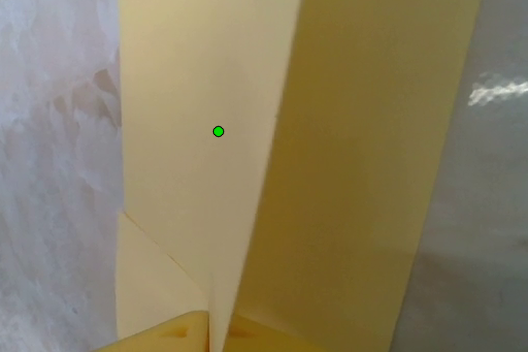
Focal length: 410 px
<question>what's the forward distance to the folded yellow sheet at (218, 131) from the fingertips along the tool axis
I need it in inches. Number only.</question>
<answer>1.2</answer>
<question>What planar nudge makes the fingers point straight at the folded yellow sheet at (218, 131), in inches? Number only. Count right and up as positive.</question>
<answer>0.1, 1.5</answer>
